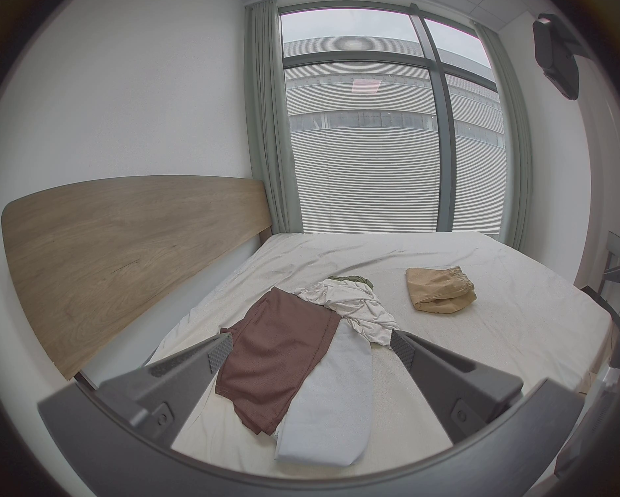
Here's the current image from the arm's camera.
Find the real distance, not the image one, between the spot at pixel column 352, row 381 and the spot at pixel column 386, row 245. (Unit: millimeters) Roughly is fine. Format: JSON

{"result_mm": 910}

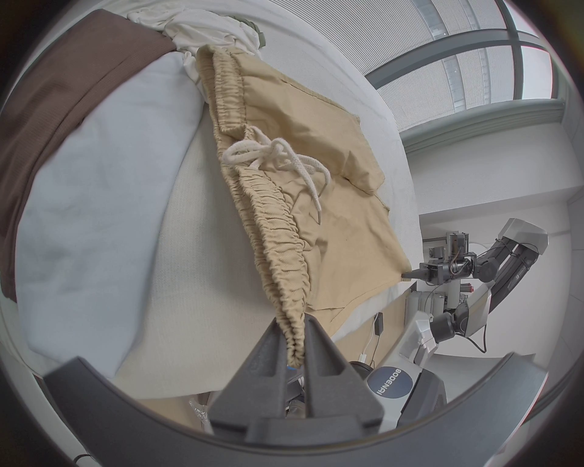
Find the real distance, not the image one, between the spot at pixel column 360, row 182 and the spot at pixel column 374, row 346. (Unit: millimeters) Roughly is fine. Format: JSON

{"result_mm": 1620}

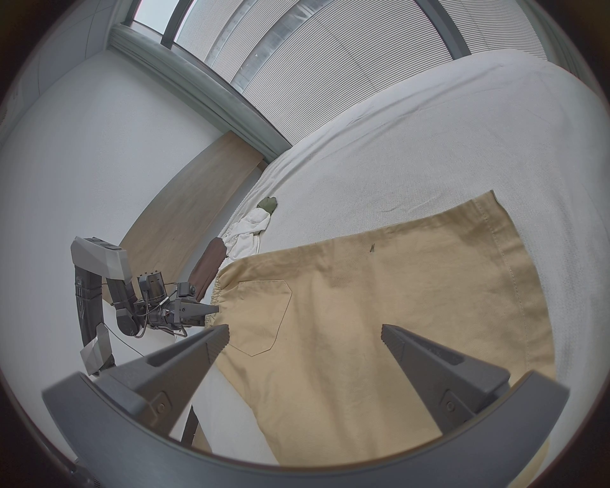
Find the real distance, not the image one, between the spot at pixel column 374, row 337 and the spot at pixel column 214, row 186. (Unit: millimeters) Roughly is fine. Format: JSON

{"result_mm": 1227}

